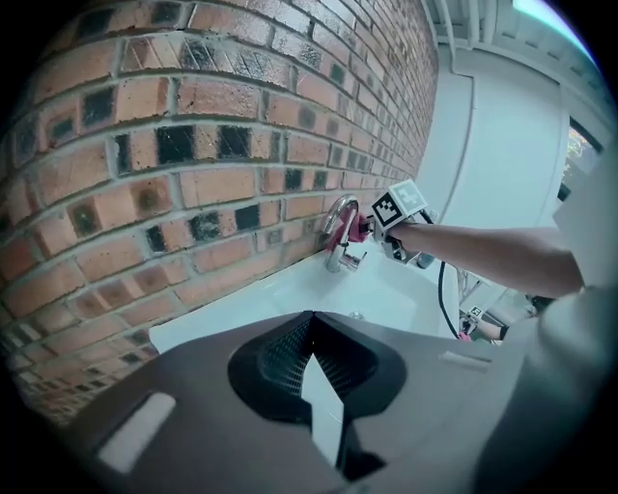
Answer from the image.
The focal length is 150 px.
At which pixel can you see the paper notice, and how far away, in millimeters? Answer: This image doesn't seem to have a paper notice in it.
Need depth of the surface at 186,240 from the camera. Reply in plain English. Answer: About 177 millimeters from the camera.
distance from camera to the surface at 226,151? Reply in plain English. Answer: Looks like 161 millimeters.
